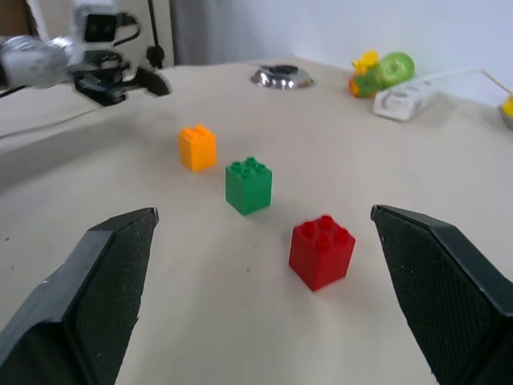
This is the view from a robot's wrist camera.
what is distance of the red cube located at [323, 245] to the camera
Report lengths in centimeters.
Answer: 21.5 centimeters
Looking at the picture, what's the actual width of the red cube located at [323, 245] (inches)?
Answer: 2.0 inches
